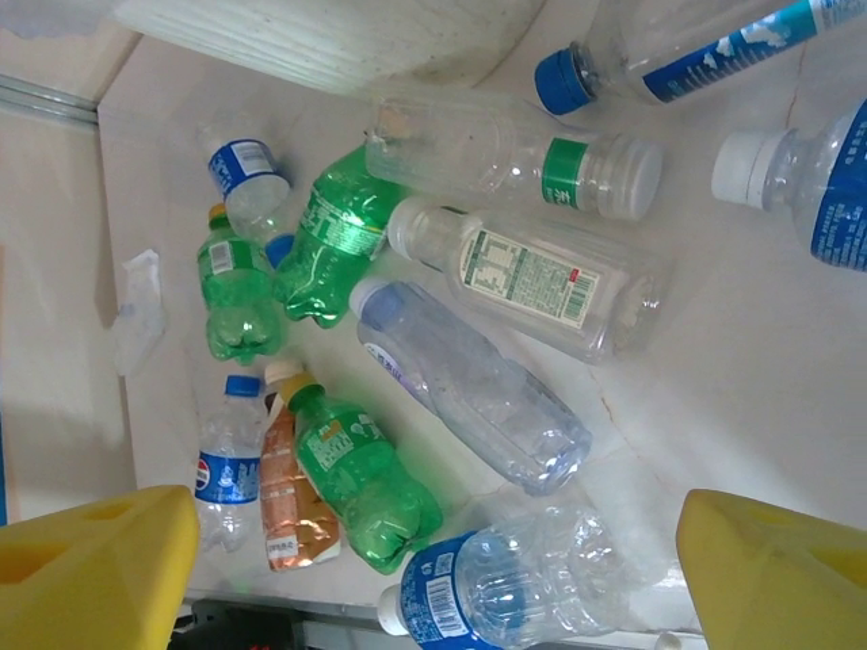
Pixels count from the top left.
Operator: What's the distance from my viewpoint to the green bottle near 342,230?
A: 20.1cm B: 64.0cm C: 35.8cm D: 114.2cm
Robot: C
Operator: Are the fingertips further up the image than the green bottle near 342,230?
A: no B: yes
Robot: A
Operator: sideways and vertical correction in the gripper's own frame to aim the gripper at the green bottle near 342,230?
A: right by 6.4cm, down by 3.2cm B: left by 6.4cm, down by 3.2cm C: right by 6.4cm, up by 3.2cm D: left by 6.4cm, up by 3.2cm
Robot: B
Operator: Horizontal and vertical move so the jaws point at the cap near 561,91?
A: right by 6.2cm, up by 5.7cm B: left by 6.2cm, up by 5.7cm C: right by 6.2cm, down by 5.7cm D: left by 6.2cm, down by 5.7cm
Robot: A
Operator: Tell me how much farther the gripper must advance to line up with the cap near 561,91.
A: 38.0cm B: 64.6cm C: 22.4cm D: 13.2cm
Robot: C
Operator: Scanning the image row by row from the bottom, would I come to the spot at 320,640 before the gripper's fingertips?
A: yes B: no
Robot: A
